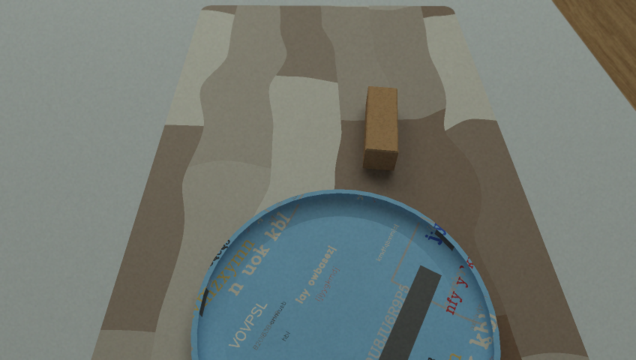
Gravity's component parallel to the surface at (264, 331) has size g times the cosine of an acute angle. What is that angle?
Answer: ~90°.
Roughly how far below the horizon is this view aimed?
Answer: ~53°.
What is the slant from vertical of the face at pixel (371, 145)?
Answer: ~89°.
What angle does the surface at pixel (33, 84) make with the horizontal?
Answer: ~0°.
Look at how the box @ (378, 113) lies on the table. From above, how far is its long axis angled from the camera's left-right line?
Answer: ~84°.
